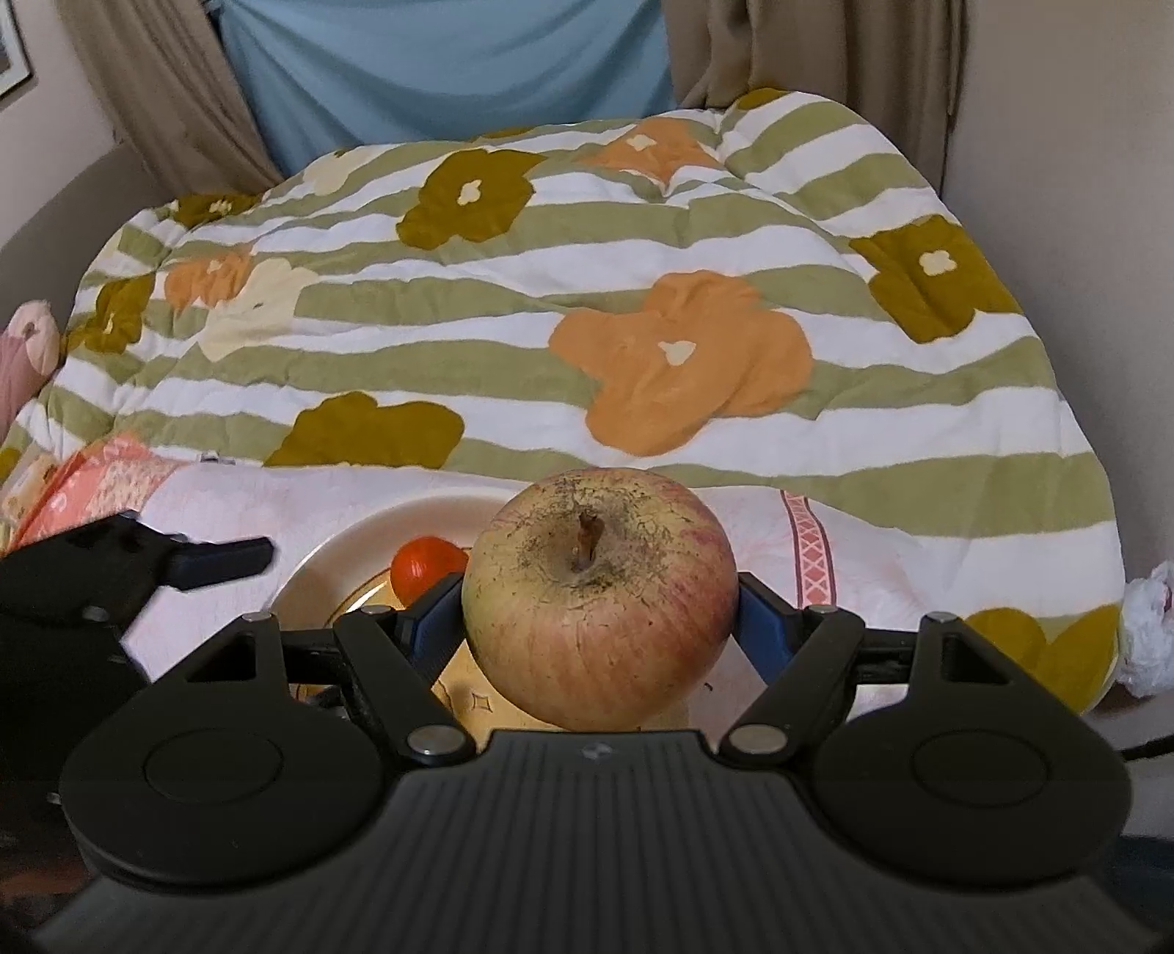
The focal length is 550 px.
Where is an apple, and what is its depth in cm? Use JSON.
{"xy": [601, 584], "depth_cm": 10.7}
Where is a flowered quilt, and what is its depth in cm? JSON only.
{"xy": [743, 293], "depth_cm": 58.2}
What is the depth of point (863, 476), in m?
0.44
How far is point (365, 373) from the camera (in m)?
0.64
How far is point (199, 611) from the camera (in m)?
0.26
